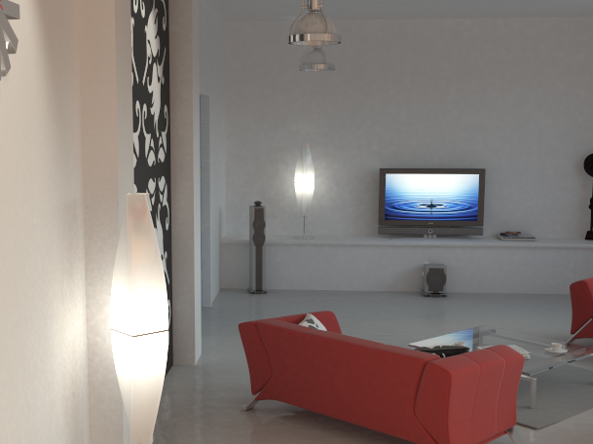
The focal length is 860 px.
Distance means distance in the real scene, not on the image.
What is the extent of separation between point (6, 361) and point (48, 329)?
1.86 feet

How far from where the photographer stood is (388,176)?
37.7ft

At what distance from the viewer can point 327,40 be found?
19.7 feet

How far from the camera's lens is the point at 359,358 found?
556 cm

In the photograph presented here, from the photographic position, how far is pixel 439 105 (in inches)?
457

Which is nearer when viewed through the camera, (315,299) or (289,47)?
(315,299)

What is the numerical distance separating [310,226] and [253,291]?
1.33 m

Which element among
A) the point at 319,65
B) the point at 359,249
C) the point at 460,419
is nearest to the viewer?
the point at 460,419

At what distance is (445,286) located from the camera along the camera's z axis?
35.9ft

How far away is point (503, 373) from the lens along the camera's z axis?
5617 millimetres

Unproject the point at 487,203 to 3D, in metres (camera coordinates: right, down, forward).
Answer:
(2.53, -0.24, 11.74)

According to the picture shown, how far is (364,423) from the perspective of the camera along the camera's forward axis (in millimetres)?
5694

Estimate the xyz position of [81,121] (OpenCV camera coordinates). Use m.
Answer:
(-1.17, -0.55, 4.66)

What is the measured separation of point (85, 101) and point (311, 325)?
250 centimetres

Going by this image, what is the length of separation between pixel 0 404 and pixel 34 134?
1.23 meters

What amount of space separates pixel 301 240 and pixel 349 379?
221 inches

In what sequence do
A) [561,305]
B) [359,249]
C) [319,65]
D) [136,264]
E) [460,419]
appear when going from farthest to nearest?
[359,249], [561,305], [319,65], [460,419], [136,264]

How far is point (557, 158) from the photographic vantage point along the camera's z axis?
38.2ft

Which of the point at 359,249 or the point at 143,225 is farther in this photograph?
the point at 359,249

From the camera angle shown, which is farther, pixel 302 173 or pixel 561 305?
pixel 302 173

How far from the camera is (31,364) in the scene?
386cm

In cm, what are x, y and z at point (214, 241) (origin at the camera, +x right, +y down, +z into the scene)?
(-101, 25, 1064)

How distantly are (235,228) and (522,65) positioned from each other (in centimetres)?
433
